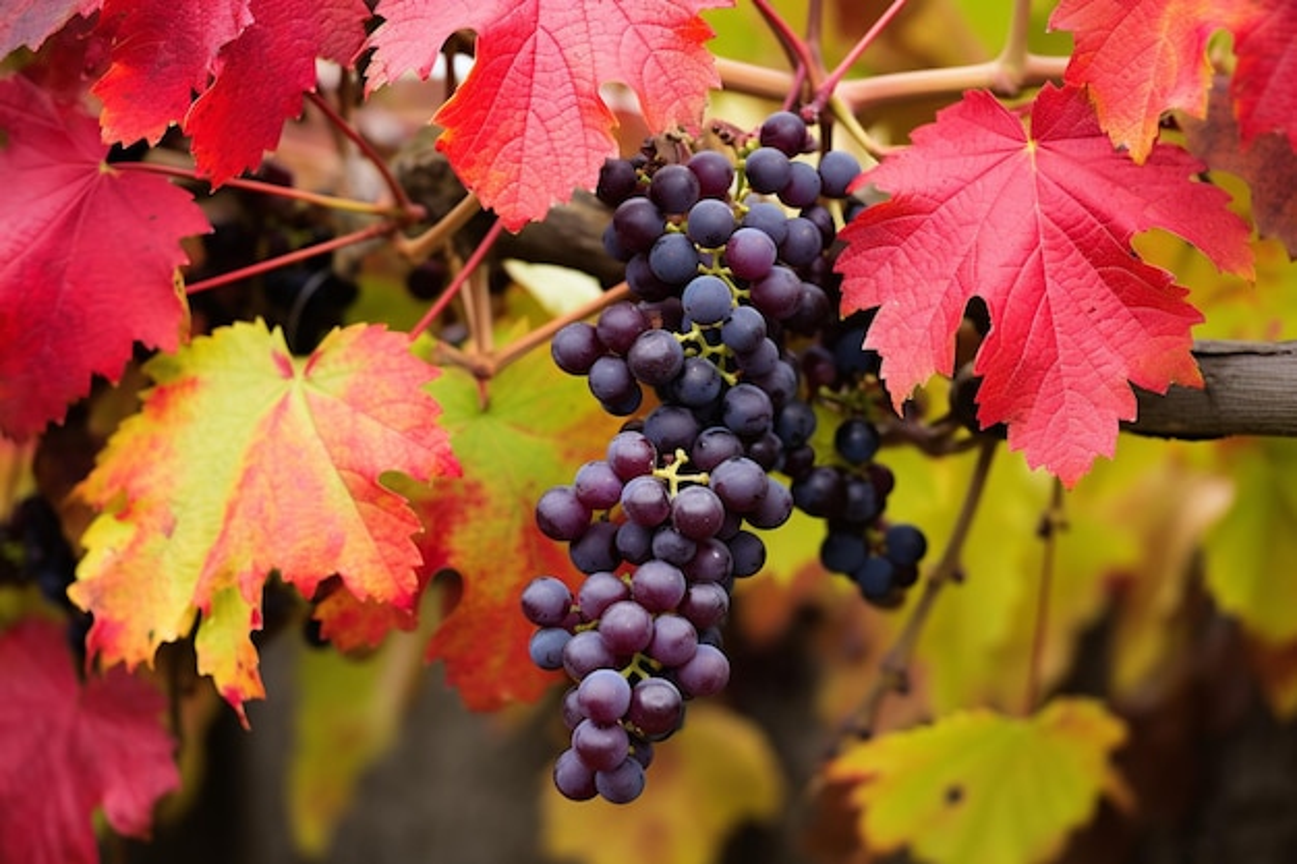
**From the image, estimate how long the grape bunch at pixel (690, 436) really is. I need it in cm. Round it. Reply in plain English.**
around 20 centimetres

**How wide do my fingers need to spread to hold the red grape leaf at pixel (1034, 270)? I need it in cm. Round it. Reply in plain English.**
I'd say 11 centimetres.

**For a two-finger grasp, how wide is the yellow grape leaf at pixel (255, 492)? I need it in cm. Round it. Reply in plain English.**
Probably around 11 centimetres.

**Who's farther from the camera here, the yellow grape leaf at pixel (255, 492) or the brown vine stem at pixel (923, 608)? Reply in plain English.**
It's the brown vine stem.

